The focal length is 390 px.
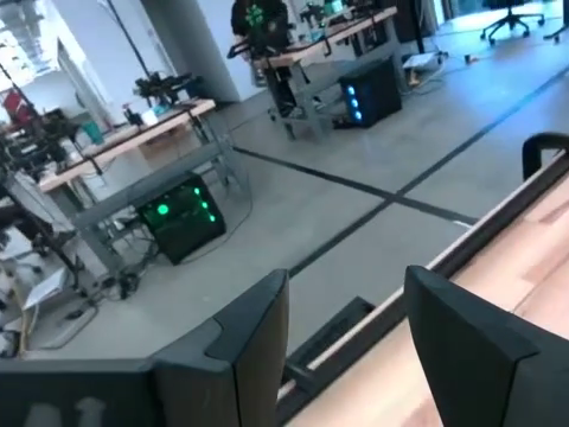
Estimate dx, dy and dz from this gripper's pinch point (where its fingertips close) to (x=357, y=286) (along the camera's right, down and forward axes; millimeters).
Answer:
(326, 322, 1670)

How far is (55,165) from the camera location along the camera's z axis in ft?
8.265

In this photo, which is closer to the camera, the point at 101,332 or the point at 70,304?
the point at 101,332

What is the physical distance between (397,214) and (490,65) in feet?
7.901

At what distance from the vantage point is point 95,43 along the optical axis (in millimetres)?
4214

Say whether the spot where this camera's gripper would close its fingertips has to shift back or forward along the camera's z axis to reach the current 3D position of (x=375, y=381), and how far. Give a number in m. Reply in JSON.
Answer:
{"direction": "forward", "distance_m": 0.328}

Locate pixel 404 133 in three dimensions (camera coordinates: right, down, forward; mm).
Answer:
(962, -638, 3010)

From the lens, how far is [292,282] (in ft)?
6.517

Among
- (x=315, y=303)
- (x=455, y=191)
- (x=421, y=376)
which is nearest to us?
(x=421, y=376)

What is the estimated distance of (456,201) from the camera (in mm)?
2029

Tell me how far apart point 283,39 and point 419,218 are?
2.117 meters

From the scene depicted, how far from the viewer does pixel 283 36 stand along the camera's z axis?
3301 mm

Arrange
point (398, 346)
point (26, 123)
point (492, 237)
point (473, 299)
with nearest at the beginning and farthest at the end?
1. point (473, 299)
2. point (398, 346)
3. point (492, 237)
4. point (26, 123)

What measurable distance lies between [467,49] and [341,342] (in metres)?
4.687

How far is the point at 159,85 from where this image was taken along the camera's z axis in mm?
2859

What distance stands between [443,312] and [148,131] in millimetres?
2556

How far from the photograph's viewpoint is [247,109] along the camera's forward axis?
17.588 feet

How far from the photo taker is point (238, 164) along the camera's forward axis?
306.0cm

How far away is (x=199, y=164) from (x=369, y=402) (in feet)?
7.943

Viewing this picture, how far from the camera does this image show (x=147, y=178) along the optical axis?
2522 mm

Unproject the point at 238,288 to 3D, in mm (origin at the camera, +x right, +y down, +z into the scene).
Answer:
(-245, 411, 2110)

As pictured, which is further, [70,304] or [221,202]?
[221,202]

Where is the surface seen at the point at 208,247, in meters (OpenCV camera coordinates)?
(-0.514, 0.230, 2.645)

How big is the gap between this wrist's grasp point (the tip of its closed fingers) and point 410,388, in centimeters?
36.9

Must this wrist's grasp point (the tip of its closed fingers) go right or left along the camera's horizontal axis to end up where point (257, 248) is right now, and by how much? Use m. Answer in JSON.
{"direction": "left", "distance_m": 0.179}

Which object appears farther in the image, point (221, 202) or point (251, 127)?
point (251, 127)

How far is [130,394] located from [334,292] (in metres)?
1.821
